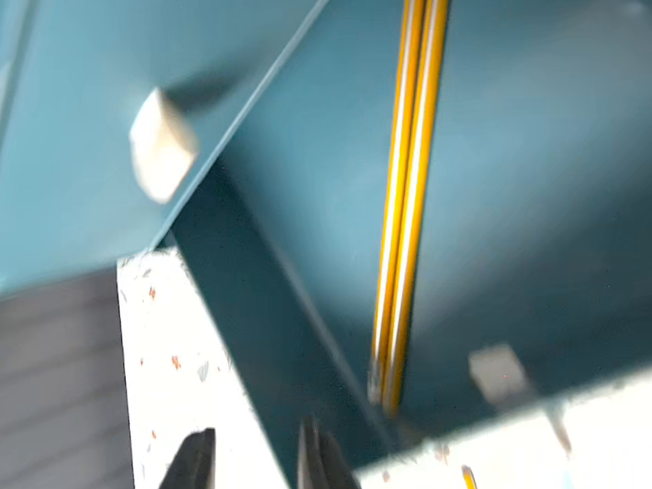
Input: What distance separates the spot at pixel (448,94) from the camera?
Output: 7.2 inches
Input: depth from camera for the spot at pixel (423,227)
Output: 8.0 inches
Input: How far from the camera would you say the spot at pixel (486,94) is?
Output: 6.9 inches
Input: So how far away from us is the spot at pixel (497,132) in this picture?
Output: 7.0 inches
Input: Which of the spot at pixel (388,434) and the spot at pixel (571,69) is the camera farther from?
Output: the spot at pixel (388,434)
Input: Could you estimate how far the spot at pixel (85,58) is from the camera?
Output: 3.8 inches
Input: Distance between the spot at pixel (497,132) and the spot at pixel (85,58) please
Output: 5.6 inches
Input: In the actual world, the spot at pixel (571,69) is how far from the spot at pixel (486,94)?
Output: 1.1 inches
